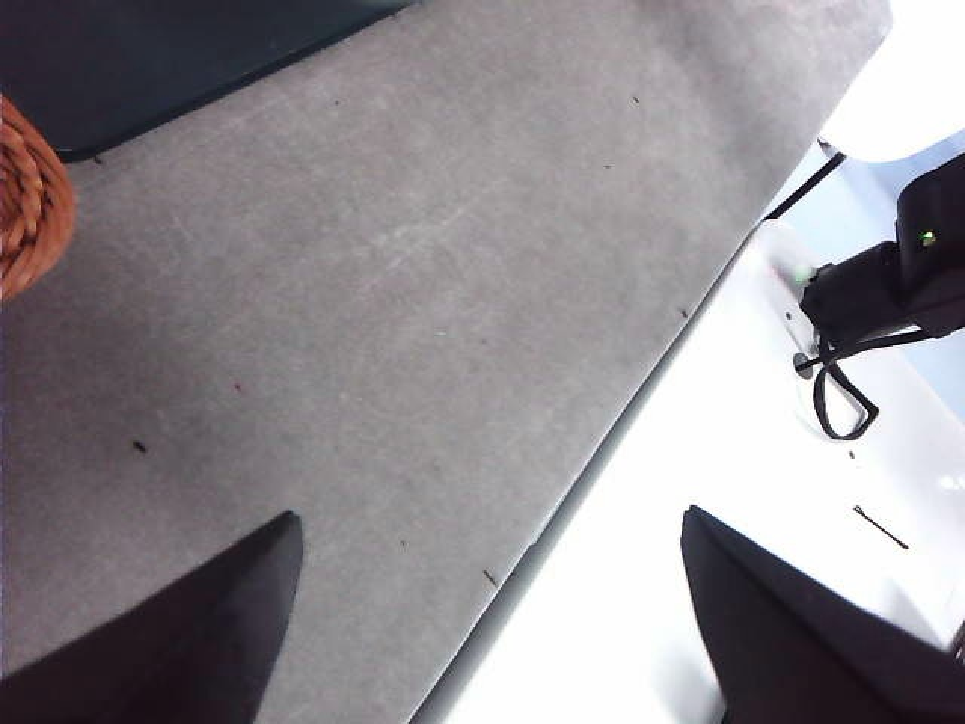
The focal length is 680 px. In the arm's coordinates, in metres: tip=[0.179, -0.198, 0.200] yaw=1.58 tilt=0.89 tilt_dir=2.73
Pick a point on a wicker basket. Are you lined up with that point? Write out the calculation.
Wicker basket: pixel (35, 184)
Where the gripper would land if it went straight down: (294, 611)
Error right in the image ≈ -0.107 m
Error up in the image ≈ 0.116 m
Image right, in the arm's axes = (cos(yaw), sin(yaw)) = (cos(1.58), sin(1.58)) = (-0.009, 1.000)
Image up, in the arm's axes = (-sin(yaw), cos(yaw)) = (-1.000, -0.009)
Move = error right · image right + error up · image up = -0.107 · (-0.009, 1.000) + 0.116 · (-1.000, -0.009) = (-0.115, -0.108) m
New position = tip + move = (0.179, -0.198) + (-0.115, -0.108) = (0.064, -0.306) m
Distance to move = √((-0.115)² + (-0.108)²) = 0.158 m
Lined up (within 0.02 m)? 0.158 ≥ 0.02, so no
